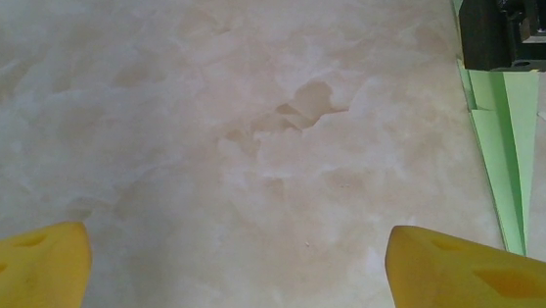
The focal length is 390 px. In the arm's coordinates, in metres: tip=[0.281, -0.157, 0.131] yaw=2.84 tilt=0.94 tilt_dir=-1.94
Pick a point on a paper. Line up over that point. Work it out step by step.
Paper: pixel (501, 99)
Where the gripper would land: (214, 275)
Gap right in the picture ≈ 0.189 m
Gap up in the picture ≈ 0.110 m
Picture right, in the arm's axes = (cos(yaw), sin(yaw)) = (cos(2.84), sin(2.84)) = (-0.955, 0.297)
Picture up, in the arm's axes = (-sin(yaw), cos(yaw)) = (-0.297, -0.955)
Move = gap right × picture right + gap up × picture up = 0.189 × (-0.955, 0.297) + 0.110 × (-0.297, -0.955) = (-0.213, -0.049) m
Goal = tip + move = (0.281, -0.157) + (-0.213, -0.049) = (0.068, -0.206) m
Distance to move = √((-0.213)² + (-0.049)²) = 0.219 m
Lined up before the move (within 0.02 m)? 0.219 ≥ 0.02, so no
